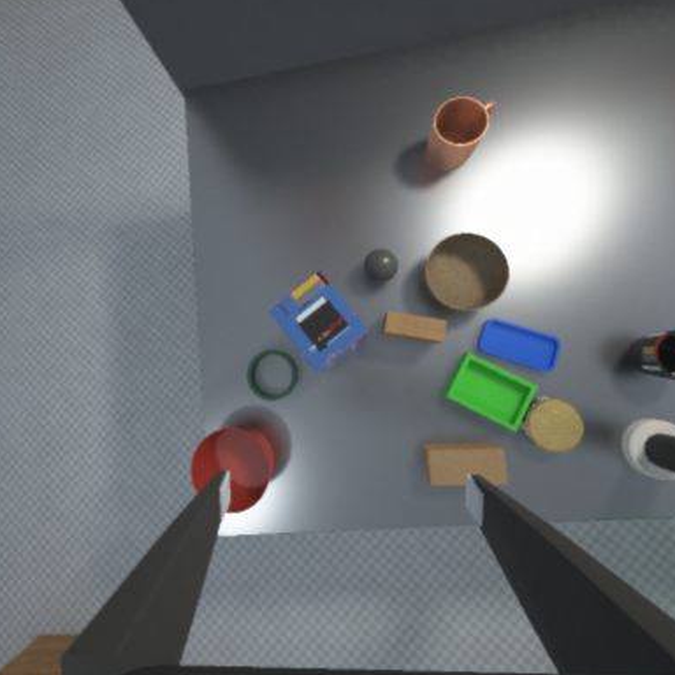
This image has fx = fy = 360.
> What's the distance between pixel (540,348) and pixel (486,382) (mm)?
109
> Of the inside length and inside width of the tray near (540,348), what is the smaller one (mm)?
52
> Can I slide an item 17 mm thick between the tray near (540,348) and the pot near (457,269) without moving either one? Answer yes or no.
Yes.
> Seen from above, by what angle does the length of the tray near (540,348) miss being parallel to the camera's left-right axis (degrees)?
19
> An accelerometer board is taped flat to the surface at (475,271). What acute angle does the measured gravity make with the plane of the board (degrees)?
90
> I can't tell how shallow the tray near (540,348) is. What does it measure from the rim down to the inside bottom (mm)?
8
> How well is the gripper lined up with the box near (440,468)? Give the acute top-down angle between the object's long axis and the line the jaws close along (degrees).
4
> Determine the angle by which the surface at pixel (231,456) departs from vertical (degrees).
90
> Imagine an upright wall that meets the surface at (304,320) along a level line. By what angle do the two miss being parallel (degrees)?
90
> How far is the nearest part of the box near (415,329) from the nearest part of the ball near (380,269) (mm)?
56
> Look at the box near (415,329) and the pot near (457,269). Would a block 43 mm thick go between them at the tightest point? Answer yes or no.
No.
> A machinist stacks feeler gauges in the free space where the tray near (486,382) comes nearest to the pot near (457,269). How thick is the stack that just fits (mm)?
71
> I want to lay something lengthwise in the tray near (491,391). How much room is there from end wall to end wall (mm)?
105
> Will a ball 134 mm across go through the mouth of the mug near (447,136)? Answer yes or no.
No.
